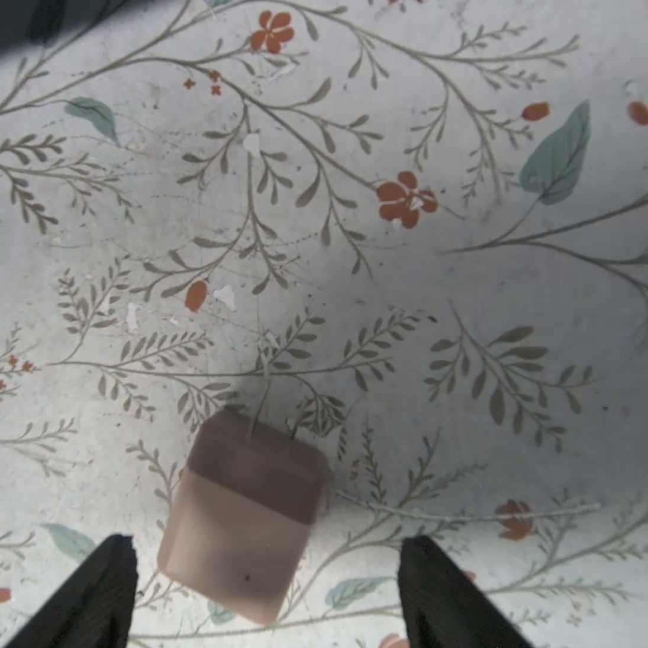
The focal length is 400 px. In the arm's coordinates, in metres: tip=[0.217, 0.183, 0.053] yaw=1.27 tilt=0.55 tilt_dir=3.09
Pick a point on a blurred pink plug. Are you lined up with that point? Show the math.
Blurred pink plug: pixel (243, 515)
Spot straight below the gripper: (286, 526)
Error right in the image ≈ -0.012 m
Error up in the image ≈ 0.002 m
Image right, in the arm's axes = (cos(yaw), sin(yaw)) = (cos(1.27), sin(1.27)) = (0.296, 0.955)
Image up, in the arm's axes = (-sin(yaw), cos(yaw)) = (-0.955, 0.296)
Move = error right × image right + error up × image up = -0.012 × (0.296, 0.955) + 0.002 × (-0.955, 0.296) = (-0.005, -0.011) m
New position = tip + move = (0.217, 0.183) + (-0.005, -0.011) = (0.212, 0.172) m
Distance to move = √((-0.005)² + (-0.011)²) = 0.012 m
Lined up (within 0.02 m)? 0.012 < 0.02, so yes
